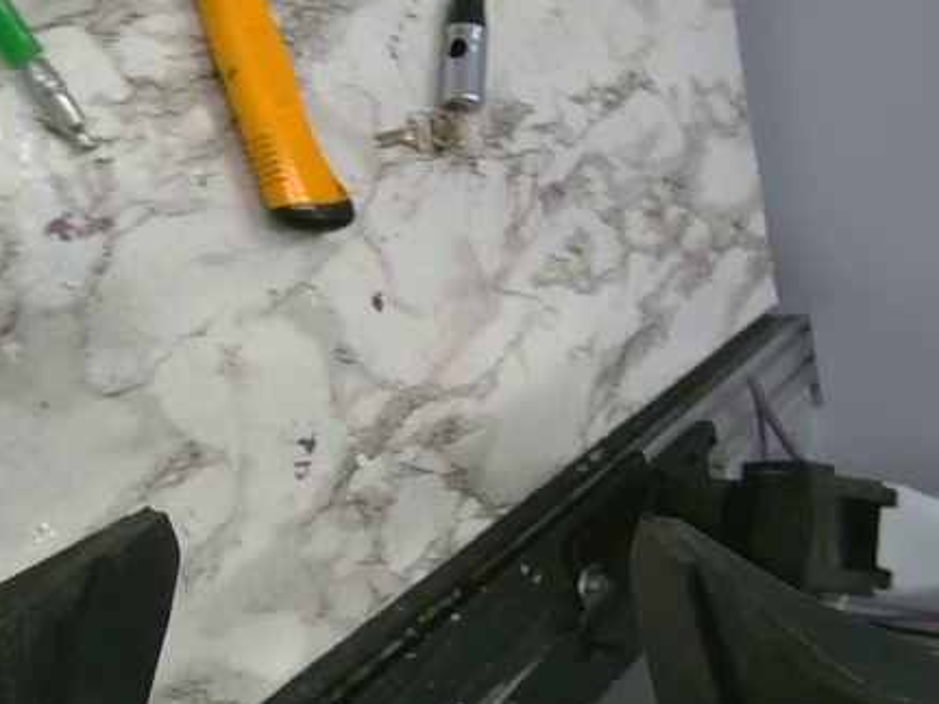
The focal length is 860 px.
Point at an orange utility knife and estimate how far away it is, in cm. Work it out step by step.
Position in the image: (306, 195)
Endpoints: (222, 76), (284, 49)
Size in pixels = √((284 − 222)² + (76 − 49)²) = 68 px
Real size ≈ 2.7 cm
Distance from the camera = focal length × real size ÷ size in pixels = 860 × 2.7 ÷ 68 = 34.1 cm
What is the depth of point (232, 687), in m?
0.36
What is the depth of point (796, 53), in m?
0.69
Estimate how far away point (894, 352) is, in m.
0.74
